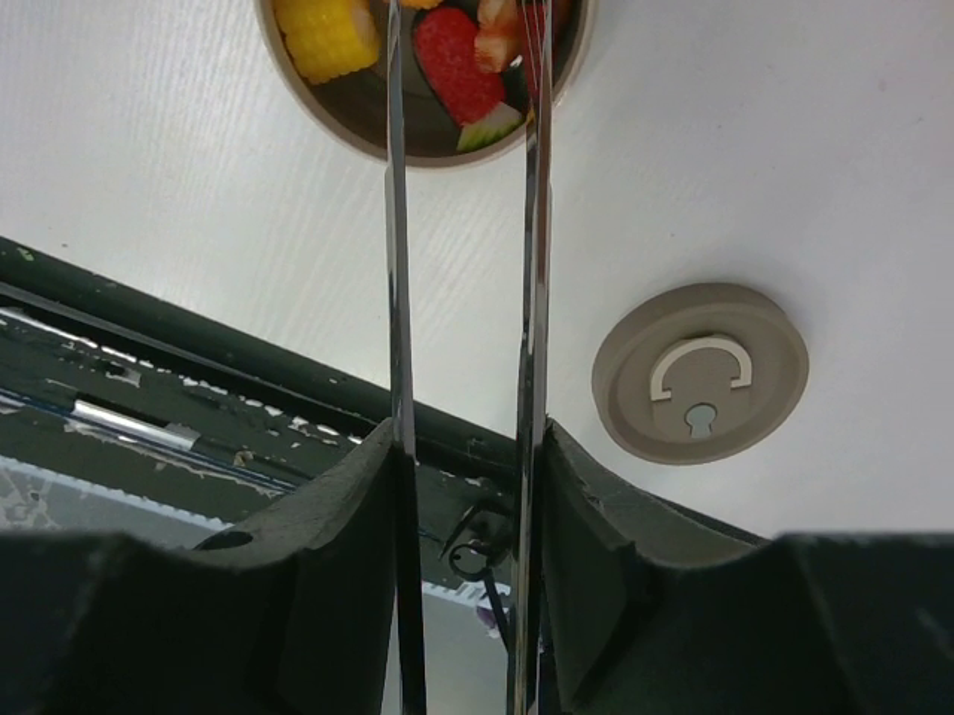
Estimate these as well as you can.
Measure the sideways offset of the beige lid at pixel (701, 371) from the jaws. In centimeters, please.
right 12.5 cm
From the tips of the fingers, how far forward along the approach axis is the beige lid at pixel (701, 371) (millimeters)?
approximately 113 mm
